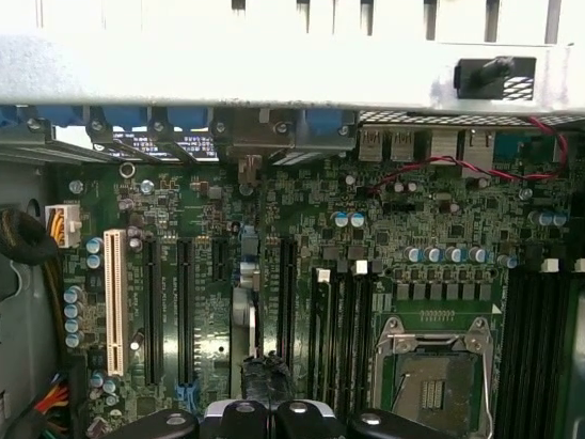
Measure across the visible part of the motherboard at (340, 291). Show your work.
Real size ≈ 27.5 cm
Opposite edges: (65, 279), (507, 299)
Size in the image = √((507 − 65)² + (299 − 279)²) = 442 px
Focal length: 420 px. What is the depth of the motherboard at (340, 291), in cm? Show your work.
Distance from the camera = focal length × real size ÷ size in the image = 420 × 27.5 ÷ 442 = 26.1 cm
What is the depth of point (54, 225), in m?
0.221
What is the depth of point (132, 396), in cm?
26.3
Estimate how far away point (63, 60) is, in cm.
9.7
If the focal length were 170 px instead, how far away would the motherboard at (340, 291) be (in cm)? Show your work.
Distance from the camera = focal length × real size ÷ size in the image = 170 × 27.5 ÷ 442 = 10.6 cm
